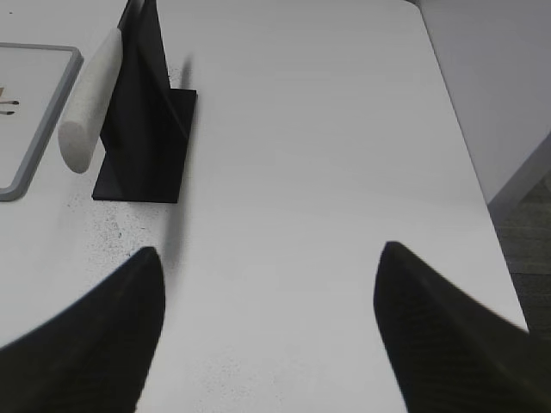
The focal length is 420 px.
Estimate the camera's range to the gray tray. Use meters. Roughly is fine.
0.48m
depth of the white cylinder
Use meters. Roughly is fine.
0.25m
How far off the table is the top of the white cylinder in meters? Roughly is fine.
0.15m
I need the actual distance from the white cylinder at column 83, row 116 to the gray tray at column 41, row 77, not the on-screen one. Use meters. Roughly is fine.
0.28m
